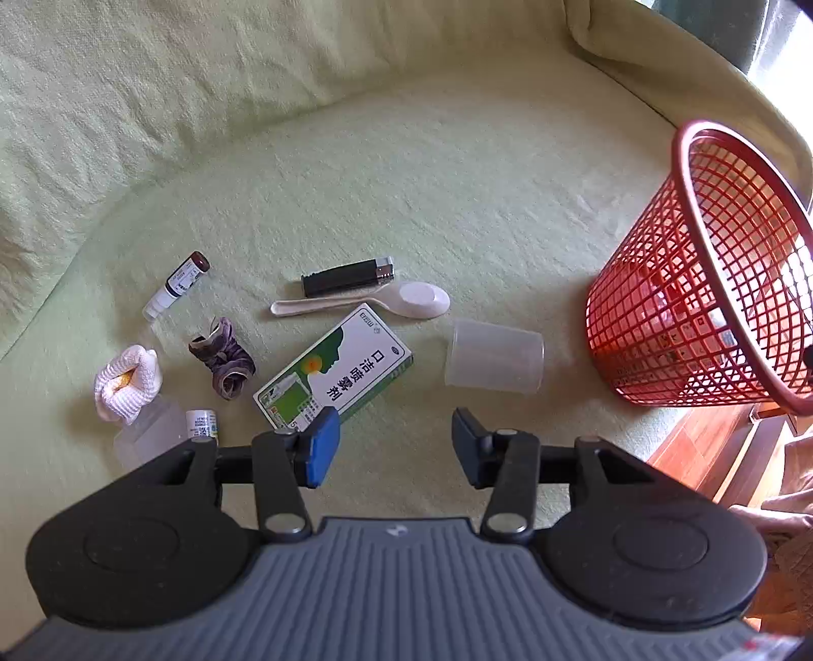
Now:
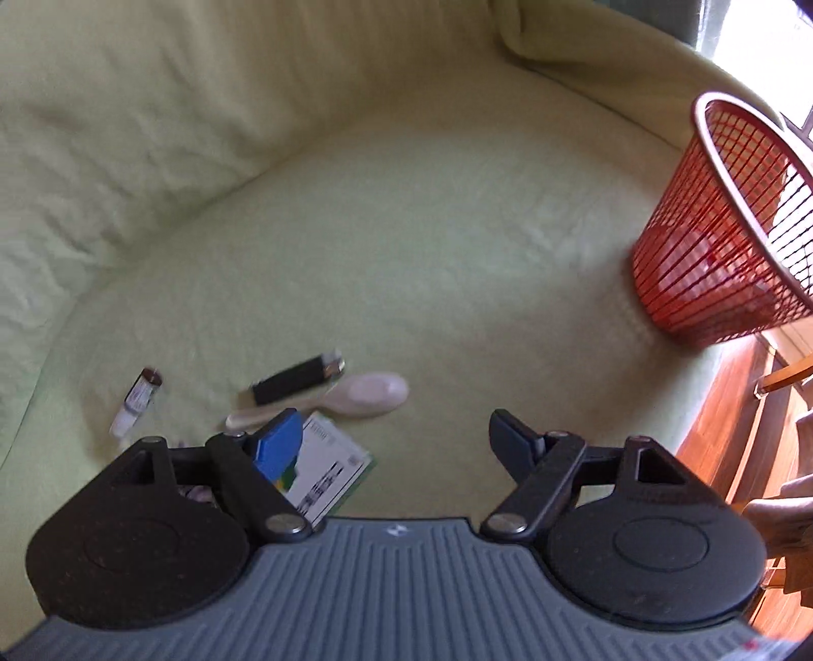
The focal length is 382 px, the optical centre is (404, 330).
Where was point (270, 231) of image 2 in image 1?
[338, 151]
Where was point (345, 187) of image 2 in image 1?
[413, 126]
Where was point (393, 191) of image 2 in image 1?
[456, 138]
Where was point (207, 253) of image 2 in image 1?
[273, 160]
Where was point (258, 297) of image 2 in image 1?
[320, 203]
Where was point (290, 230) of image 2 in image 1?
[358, 153]
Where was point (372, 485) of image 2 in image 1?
[404, 382]
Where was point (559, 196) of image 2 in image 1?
[603, 172]
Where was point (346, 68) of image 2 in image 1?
[427, 25]
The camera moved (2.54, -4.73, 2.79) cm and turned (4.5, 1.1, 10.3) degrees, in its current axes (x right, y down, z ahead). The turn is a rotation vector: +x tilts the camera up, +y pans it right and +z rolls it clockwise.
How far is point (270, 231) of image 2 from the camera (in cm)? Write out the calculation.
In image 1: (338, 151)
Lens distortion: too large to triangulate
Depth ≈ 35.2 cm
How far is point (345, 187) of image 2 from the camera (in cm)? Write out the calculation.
In image 1: (413, 126)
Lens distortion: too large to triangulate
Depth ≈ 36.7 cm
